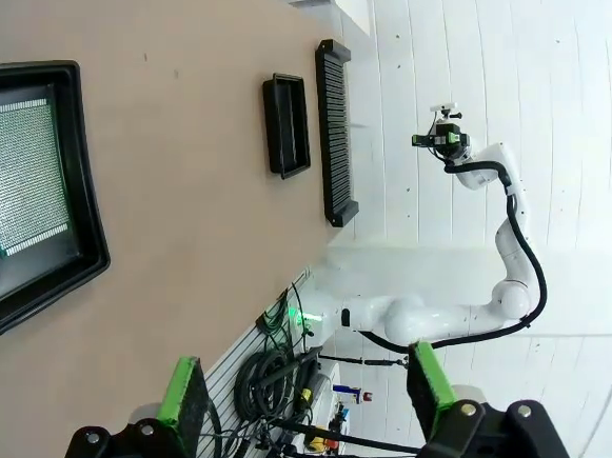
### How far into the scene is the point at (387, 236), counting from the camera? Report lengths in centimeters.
About 218.6 centimeters

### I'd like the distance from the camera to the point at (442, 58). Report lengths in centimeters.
About 180.4 centimeters

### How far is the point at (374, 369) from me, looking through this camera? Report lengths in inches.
About 94.6 inches

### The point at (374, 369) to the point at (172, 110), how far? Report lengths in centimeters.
About 233.6 centimeters

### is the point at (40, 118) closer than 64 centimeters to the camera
Yes

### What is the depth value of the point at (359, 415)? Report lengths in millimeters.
About 2558 millimeters

